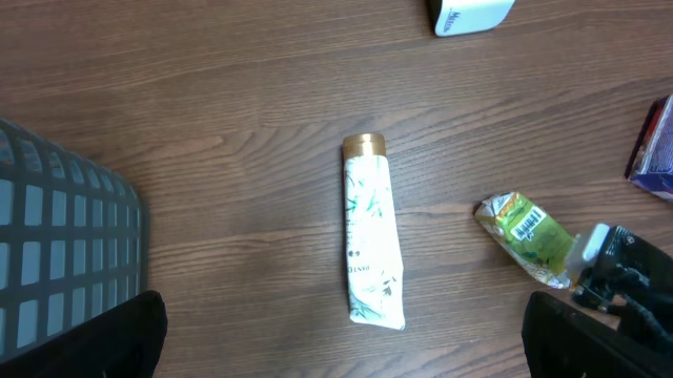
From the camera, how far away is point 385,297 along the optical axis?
346 mm

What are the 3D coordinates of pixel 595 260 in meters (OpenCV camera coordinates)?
(0.192, 0.053, 0.252)

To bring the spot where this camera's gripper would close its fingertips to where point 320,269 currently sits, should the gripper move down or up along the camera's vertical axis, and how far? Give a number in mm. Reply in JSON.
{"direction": "down", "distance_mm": 57}

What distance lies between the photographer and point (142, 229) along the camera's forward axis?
1.234 ft

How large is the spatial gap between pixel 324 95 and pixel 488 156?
214 millimetres

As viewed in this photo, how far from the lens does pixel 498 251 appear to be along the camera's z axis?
401 millimetres

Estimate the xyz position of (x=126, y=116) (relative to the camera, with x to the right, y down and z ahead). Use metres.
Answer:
(-0.257, -0.091, 0.412)

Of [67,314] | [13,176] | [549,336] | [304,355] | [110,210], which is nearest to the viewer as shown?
[549,336]

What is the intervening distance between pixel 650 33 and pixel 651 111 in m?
0.11

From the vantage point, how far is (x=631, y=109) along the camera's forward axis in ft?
1.41

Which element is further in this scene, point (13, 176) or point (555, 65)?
point (555, 65)

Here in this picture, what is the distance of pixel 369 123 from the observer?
0.42m

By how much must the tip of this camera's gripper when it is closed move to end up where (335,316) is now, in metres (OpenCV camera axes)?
(-0.001, 0.109, 0.291)

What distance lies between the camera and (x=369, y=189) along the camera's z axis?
0.36 m

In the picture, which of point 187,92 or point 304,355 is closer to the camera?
point 304,355

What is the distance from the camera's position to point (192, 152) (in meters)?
0.41

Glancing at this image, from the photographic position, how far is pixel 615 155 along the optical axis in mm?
420

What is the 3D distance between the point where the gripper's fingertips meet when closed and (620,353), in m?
0.06

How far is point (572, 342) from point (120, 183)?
0.37 meters

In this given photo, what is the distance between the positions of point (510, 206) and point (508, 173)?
2.98 inches

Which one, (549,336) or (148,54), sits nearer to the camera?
(549,336)

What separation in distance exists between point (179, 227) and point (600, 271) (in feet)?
1.33

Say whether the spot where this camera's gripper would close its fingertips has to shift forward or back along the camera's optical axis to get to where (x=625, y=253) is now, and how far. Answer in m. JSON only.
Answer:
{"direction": "forward", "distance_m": 0.151}

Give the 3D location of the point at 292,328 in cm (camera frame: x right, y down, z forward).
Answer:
(-5.1, 15.5, 38.4)

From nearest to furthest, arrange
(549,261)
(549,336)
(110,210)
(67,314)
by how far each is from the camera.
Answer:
(549,336) → (67,314) → (110,210) → (549,261)

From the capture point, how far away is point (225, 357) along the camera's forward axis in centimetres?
37.9

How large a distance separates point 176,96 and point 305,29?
0.592ft
